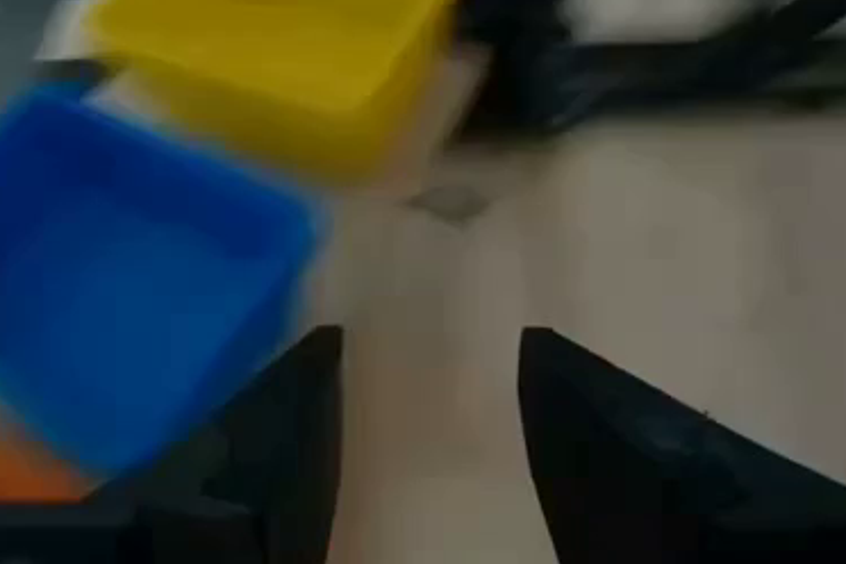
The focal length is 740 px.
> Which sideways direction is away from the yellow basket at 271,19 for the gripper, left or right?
Right
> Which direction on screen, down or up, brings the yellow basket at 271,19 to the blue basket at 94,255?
Down
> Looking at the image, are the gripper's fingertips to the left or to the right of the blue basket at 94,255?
Right
